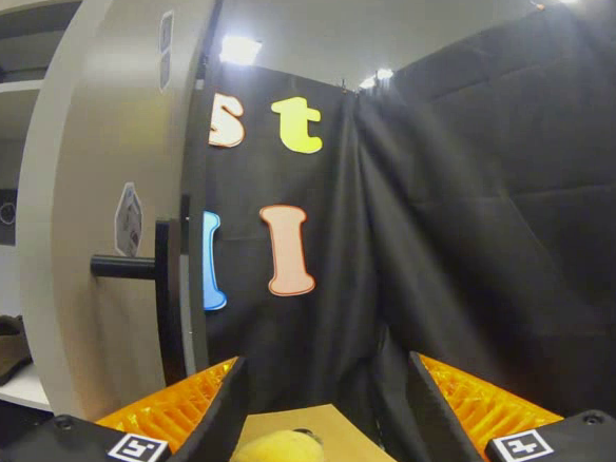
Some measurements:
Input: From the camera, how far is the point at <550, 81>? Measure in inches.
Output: 24
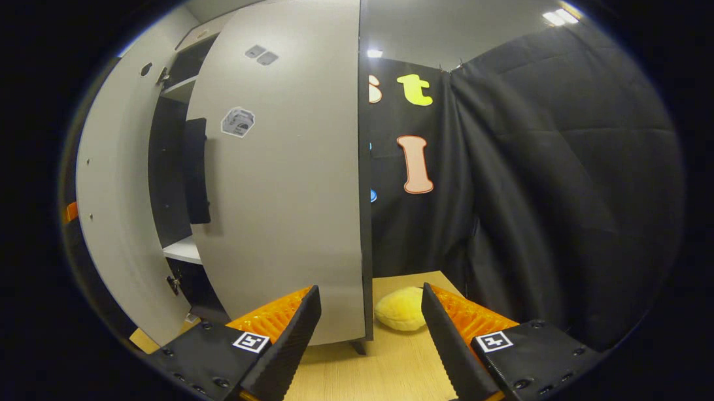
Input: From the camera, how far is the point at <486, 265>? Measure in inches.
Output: 33
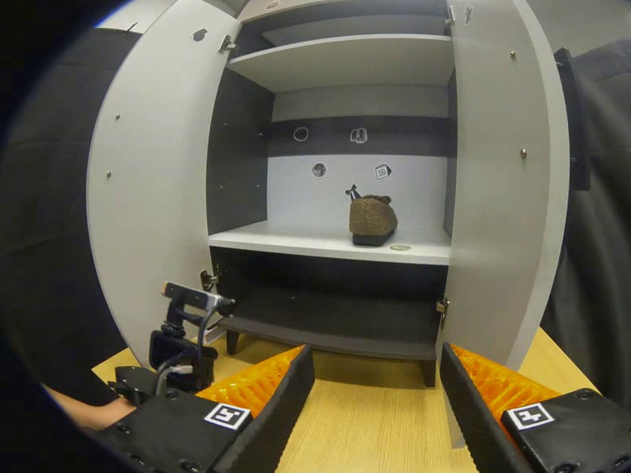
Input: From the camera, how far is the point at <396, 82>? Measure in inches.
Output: 21
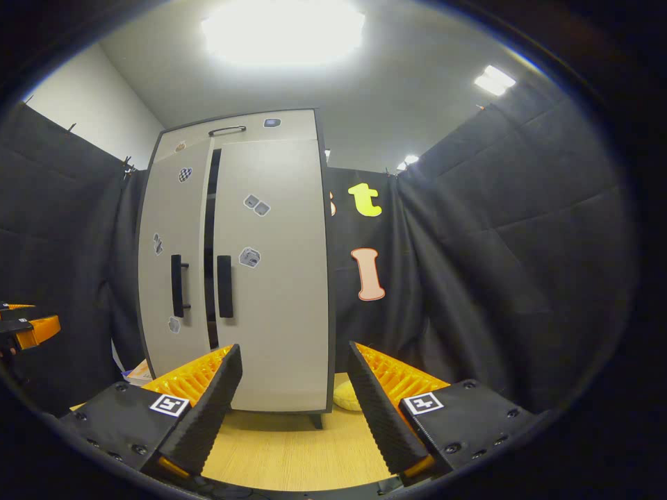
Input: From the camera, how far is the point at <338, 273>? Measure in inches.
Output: 45
